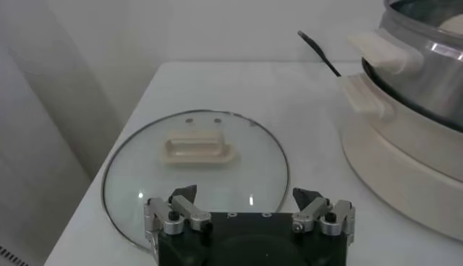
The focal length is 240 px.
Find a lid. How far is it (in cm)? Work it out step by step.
Location: (207, 149)
Endpoints: (102, 198), (280, 146)
Size in pixels = √((280 - 102)² + (198 - 146)²) = 185 px
Real size ≈ 27.9 cm
Distance = focal length × real size / size in pixels = 240 × 27.9 / 185 = 36.2 cm
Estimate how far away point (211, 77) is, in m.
0.577
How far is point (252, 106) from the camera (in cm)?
48.9
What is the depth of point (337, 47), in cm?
61.9
